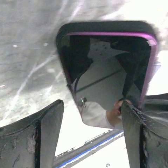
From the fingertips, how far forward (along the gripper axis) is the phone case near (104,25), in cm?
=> 1.4 cm
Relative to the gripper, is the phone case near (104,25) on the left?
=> no
